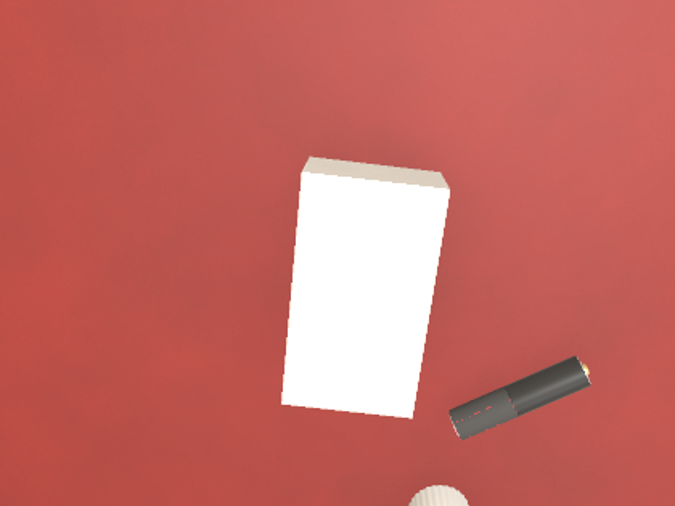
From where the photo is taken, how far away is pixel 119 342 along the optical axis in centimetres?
21.3

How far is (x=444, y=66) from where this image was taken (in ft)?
0.603

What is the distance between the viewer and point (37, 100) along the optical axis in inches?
7.53

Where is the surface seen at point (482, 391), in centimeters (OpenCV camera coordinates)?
(4.8, 4.5, 21.3)

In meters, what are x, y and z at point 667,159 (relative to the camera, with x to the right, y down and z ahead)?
(0.095, -0.027, 0.188)

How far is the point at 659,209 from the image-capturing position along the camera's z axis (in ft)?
0.632

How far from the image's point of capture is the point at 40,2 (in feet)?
0.602

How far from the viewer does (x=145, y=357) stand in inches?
8.43

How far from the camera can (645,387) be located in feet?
0.689

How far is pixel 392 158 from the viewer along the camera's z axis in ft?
0.629

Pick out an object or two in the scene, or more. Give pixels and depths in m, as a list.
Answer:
- box [362,285]: 0.176 m
- battery [519,397]: 0.202 m
